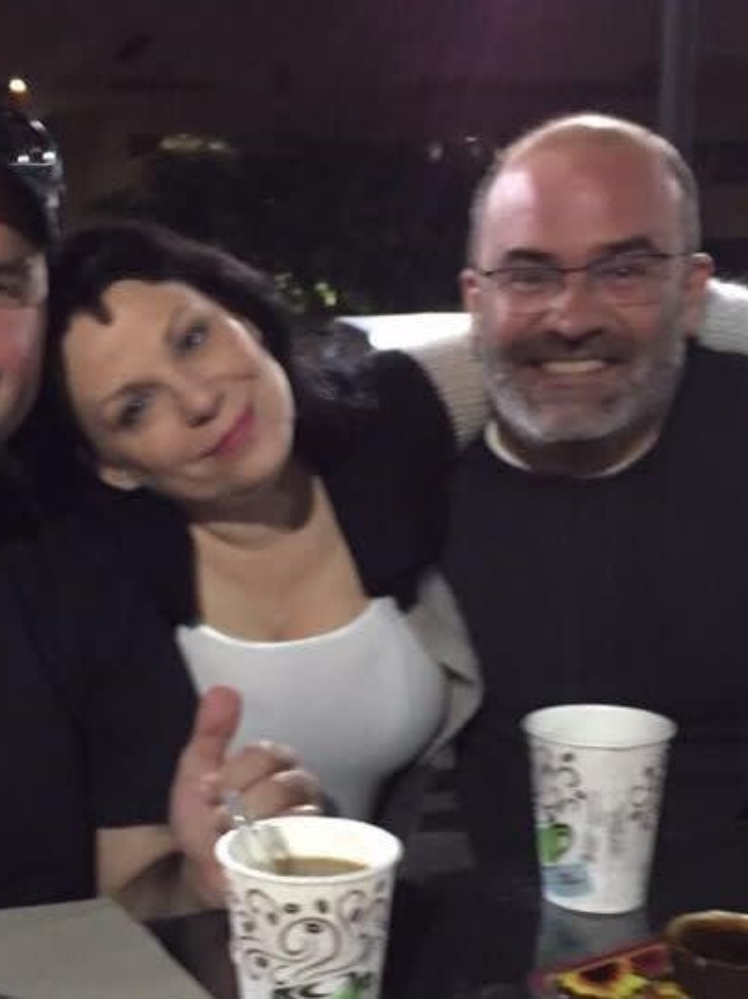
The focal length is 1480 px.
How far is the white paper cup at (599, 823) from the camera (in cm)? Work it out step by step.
Edges: (599, 704), (599, 915)
Real size ≈ 16.6 cm
Size in pixels = 915 − 704 = 211 px
Depth = focal length × real size / size in pixels = 1480 × 16.6 / 211 = 116.4 cm
